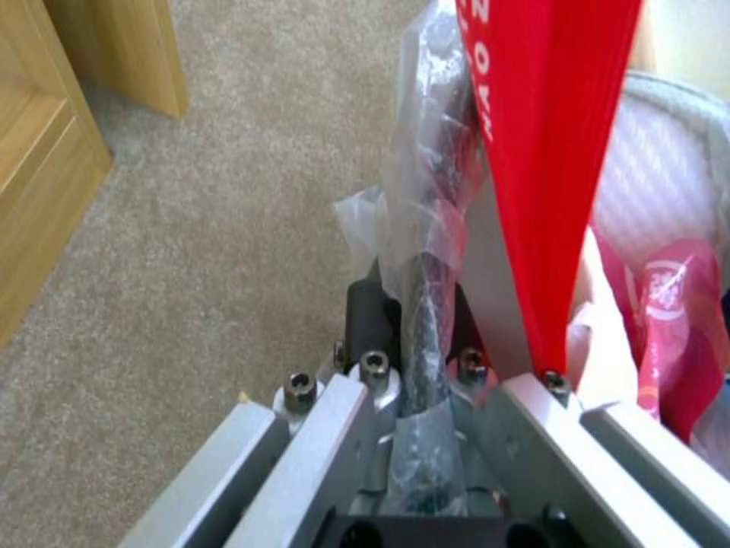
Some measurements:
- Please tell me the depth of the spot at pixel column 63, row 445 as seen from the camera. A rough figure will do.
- It's 33 cm away.
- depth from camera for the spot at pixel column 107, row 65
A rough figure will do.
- 45 cm, roughly.
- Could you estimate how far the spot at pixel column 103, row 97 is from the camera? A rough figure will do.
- I'd estimate 47 cm.
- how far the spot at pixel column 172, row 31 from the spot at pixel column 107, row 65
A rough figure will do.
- Estimated: 10 cm.
